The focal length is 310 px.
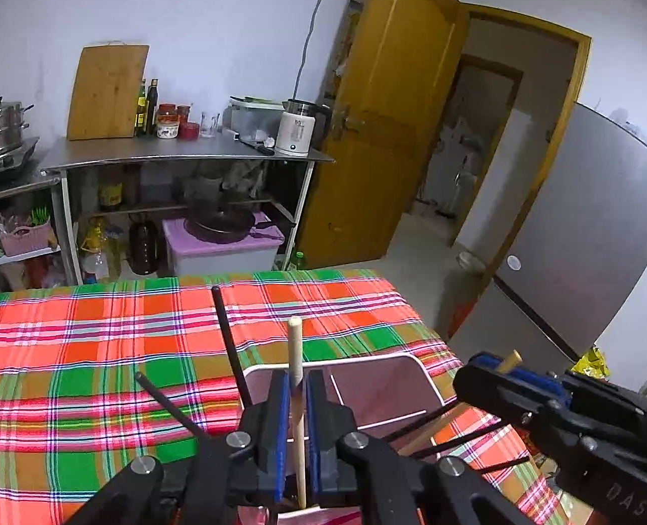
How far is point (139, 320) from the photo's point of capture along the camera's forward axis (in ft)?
1.182

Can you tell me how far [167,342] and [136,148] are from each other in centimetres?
95.5

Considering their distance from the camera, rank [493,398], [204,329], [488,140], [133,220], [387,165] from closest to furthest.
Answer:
[493,398] < [204,329] < [133,220] < [387,165] < [488,140]

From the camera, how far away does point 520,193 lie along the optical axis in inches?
92.51

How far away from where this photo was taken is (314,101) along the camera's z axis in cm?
163.2

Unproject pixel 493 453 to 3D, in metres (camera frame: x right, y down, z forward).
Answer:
(0.240, 0.250, 0.314)

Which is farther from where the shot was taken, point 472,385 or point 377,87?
point 377,87

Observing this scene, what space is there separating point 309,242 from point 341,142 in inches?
22.78

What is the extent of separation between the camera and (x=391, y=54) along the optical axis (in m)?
1.293

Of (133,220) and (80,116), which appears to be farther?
(133,220)

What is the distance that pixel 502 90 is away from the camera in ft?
7.996

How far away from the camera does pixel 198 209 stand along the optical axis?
1.334 meters

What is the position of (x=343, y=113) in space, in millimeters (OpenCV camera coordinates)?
(103, -724, 1365)

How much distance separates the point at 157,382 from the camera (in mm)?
279

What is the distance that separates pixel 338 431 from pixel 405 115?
6.007 ft

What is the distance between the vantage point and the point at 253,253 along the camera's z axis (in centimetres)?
137.2

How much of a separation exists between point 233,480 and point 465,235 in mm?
3215

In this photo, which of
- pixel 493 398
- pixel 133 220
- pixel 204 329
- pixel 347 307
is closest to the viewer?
pixel 493 398

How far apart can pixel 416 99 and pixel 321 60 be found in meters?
0.573

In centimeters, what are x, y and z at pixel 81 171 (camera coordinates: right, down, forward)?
(-99.4, -42.2, 96.4)

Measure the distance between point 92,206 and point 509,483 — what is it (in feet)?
5.283

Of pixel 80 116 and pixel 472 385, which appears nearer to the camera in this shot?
pixel 472 385

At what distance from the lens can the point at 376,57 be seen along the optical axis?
4.154 ft
